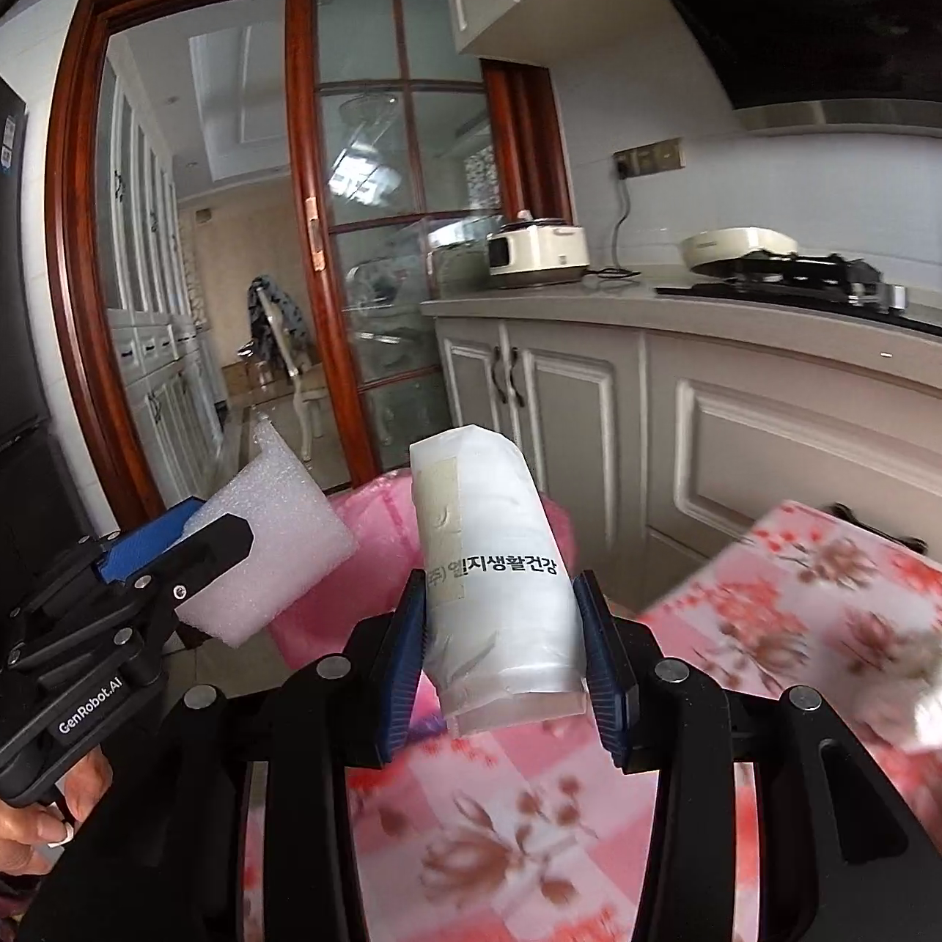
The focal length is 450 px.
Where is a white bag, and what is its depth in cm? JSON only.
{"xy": [503, 655], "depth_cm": 9.2}
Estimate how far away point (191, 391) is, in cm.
224.7
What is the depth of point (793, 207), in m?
0.723
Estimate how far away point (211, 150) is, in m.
2.564
